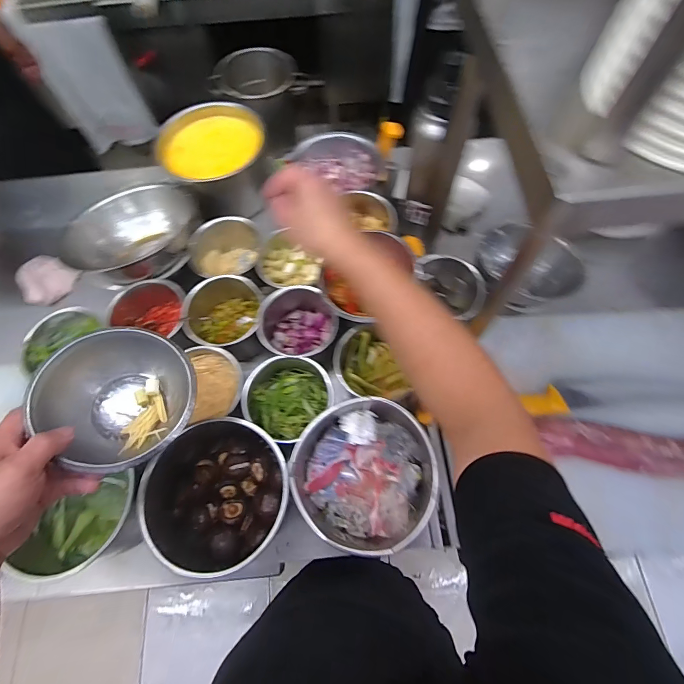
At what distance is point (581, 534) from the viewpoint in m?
0.240

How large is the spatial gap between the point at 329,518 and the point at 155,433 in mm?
246

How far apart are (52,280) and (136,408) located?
420 mm

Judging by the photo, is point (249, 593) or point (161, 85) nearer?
point (249, 593)

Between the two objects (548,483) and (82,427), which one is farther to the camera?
(82,427)

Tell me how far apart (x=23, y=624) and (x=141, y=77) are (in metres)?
1.857

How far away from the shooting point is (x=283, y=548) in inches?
20.31

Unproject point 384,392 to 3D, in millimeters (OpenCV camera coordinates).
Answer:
(63, 74, 542)

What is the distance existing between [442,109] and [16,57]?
3.896 feet

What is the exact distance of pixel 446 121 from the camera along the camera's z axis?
481 mm

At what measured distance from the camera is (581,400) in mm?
547

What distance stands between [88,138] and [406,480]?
5.851 feet

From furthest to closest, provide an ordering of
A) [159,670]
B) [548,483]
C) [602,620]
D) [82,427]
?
[159,670]
[82,427]
[548,483]
[602,620]

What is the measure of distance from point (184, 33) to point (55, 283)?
111.7 centimetres

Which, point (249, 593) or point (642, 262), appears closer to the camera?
point (642, 262)

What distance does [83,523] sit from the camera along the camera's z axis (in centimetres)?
49.2

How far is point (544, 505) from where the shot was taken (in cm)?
25.3

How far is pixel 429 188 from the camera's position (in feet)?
1.918

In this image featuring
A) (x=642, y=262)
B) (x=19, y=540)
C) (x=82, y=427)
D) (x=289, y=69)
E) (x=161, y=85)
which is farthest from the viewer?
(x=161, y=85)

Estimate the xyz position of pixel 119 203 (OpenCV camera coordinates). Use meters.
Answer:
(-0.392, -0.243, 0.648)

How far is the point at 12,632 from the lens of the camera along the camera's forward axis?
3.615 feet

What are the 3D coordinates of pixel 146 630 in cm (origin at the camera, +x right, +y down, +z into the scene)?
(-60.0, 88.7, 113.2)

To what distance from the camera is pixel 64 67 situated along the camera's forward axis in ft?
4.216
